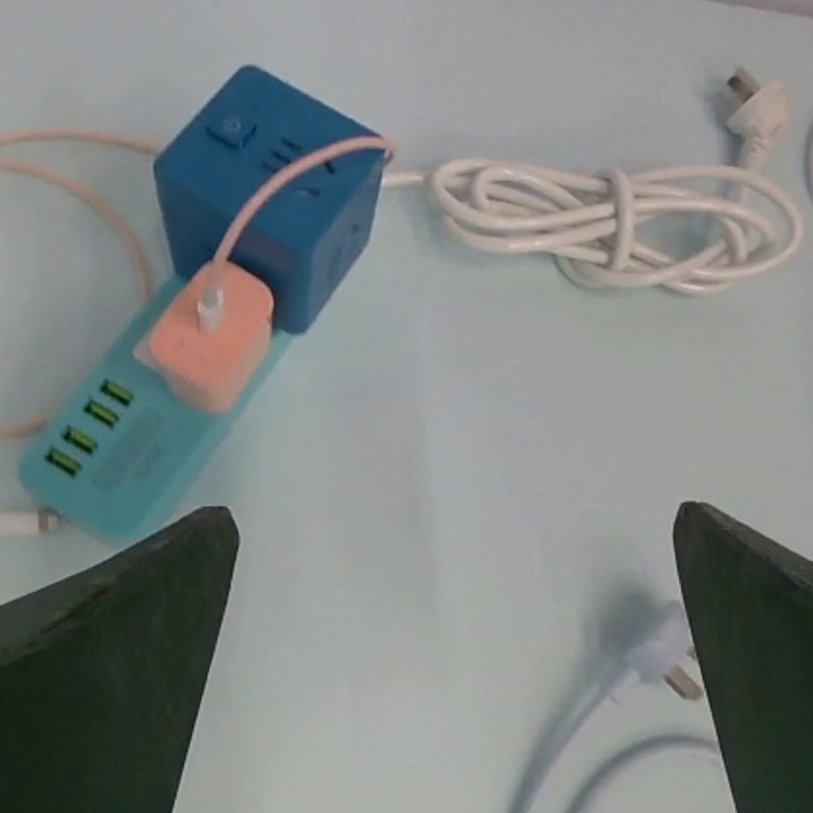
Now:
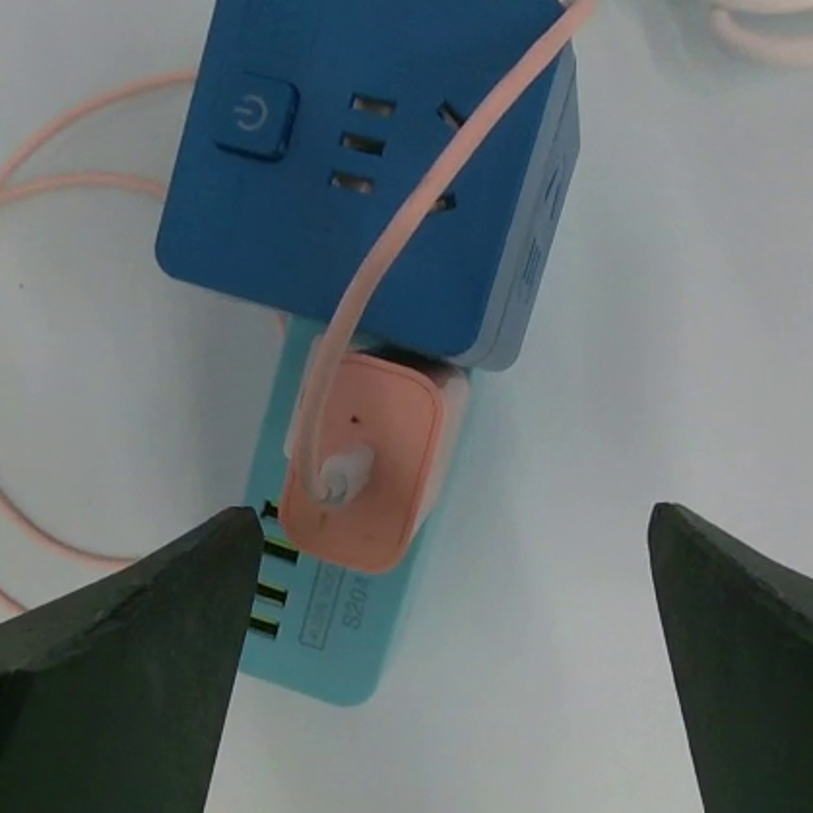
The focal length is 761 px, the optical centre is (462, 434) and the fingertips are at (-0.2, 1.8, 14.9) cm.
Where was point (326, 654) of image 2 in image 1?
[110, 495]
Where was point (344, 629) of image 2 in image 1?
[132, 479]
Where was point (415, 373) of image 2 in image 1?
[261, 282]
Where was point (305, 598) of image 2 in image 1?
[109, 452]
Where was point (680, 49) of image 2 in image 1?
[427, 242]
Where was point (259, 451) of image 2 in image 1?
[102, 360]
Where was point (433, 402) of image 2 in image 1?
[268, 300]
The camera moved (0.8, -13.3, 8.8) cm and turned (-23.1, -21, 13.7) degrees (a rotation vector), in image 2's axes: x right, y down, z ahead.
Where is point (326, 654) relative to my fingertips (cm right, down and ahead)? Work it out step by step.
In image 1: (110, 495)
Lens distortion: small
Corrected for the turn = (110, 495) rotated by (23.1, 21, -13.7) degrees = (392, 234)
Disparity in y = 234 - 654 = -420 px
Pixels from centre = 234 - 434 = -200 px
Depth = (focal length * move down - pixels from centre * move ahead) / disparity = (761 * (-13.3) - (-200) * 8.8) / (-420) = (-10121.3 - (-1760)) / (-420) = -8361.3 / (-420) = 19.9 cm
Right of the camera = (x - centre x) * depth / focal length = (326 - 462) * 19.9 / 761 = -3.6 cm
Down from the camera = (y - centre y) * depth / focal length = (654 - 434) * 19.9 / 761 = 5.8 cm
Offset = (right, down, depth) - fingertips = (-3.6, 5.8, 19.9) - (-0.2, 1.8, 14.9) = (-3.4, 4.0, 5.0) cm
Between the fingers? no
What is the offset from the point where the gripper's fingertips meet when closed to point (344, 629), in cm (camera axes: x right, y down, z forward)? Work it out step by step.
In image 1: (132, 479)
Lens distortion: small
Corrected for the turn = (132, 479) rotated by (23.1, 21, -13.7) degrees = (406, 214)
Disparity in y = 214 - 629 = -415 px
Pixels from centre = 214 - 434 = -220 px
Depth = (focal length * move down - pixels from centre * move ahead) / disparity = (761 * (-13.3) - (-220) * 8.8) / (-415) = (-10121.3 - (-1936)) / (-415) = -8185.3 / (-415) = 19.7 cm
Right of the camera = (x - centre x) * depth / focal length = (344 - 462) * 19.7 / 761 = -3.1 cm
Down from the camera = (y - centre y) * depth / focal length = (629 - 434) * 19.7 / 761 = 5.0 cm
Offset = (right, down, depth) - fingertips = (-3.1, 5.0, 19.7) - (-0.2, 1.8, 14.9) = (-2.9, 3.2, 4.8) cm
Between the fingers? no
